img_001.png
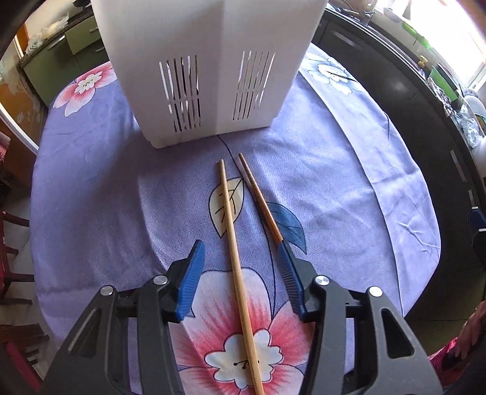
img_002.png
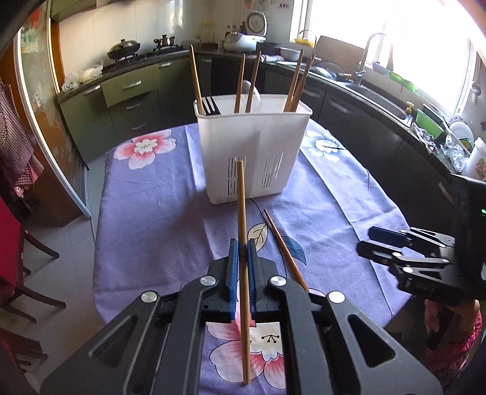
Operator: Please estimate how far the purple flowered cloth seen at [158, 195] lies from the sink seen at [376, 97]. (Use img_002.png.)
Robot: Approximately 123.0 centimetres.
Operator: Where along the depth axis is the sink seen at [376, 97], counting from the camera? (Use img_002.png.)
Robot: That's 77.8 centimetres.
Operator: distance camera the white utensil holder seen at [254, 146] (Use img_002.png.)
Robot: Roughly 22.7 centimetres from the viewpoint.
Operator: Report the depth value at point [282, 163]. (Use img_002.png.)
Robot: Close to 26.6 centimetres.
